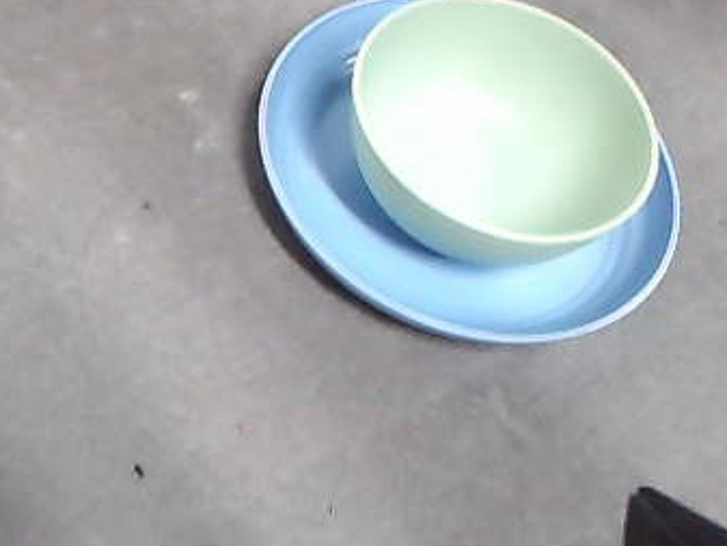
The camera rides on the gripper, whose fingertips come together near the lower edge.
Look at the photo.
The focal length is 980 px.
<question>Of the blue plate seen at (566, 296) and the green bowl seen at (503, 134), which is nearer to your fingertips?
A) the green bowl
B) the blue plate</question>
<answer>B</answer>
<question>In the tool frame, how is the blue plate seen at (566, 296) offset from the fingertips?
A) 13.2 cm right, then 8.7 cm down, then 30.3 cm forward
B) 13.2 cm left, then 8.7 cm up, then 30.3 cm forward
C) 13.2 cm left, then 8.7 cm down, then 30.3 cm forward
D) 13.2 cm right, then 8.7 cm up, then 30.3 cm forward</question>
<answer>A</answer>
